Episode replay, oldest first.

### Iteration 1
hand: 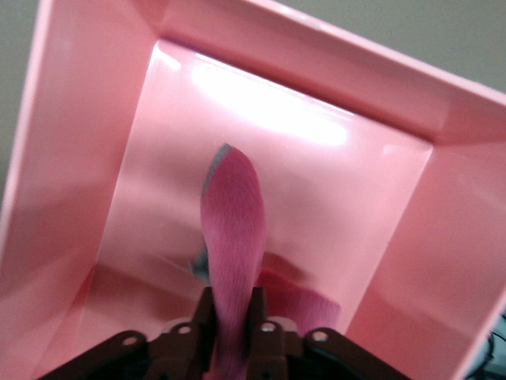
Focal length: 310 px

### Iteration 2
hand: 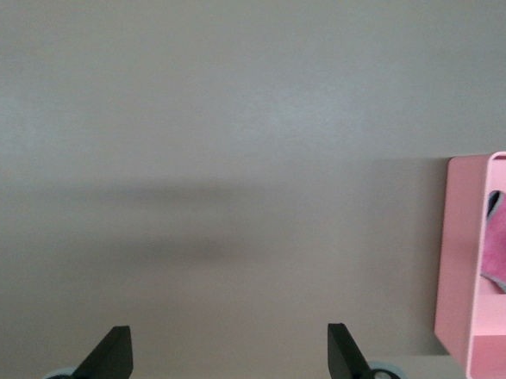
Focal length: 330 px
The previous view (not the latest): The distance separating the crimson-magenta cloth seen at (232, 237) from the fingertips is 4 cm.
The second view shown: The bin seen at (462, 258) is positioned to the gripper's right.
